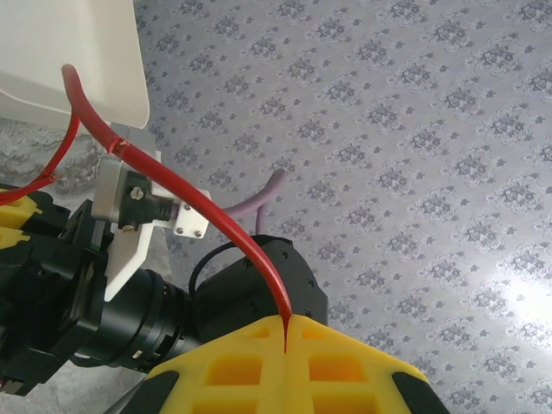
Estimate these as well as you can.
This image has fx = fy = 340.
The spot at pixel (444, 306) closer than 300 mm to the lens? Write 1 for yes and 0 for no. 0
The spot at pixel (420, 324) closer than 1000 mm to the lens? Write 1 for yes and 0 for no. 1
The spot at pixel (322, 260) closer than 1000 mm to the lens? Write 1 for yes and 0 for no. 1
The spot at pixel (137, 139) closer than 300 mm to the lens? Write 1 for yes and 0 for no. 1
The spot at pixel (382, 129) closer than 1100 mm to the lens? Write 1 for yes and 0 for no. 1
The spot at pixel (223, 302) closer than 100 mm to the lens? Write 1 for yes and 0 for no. 0
